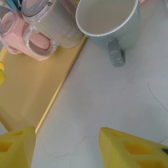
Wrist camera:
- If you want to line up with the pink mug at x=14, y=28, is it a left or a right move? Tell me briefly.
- The pink mug at x=14, y=28 lies to the gripper's left.
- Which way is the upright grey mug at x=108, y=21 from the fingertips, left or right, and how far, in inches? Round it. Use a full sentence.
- The arm's lateral step to align the jaws with the upright grey mug at x=108, y=21 is 2 in right.
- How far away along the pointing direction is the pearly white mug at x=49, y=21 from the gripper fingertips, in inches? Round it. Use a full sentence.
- To be level with the pearly white mug at x=49, y=21, the gripper must still advance 7 in.
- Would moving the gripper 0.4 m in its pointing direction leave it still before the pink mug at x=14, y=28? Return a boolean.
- False
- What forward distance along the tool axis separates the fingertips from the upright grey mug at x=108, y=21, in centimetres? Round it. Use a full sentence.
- The upright grey mug at x=108, y=21 lies ahead of the gripper tips, along the gripper axis, by 13 cm.
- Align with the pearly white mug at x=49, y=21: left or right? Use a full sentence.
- With respect to the fingers, the pearly white mug at x=49, y=21 is located on the left.
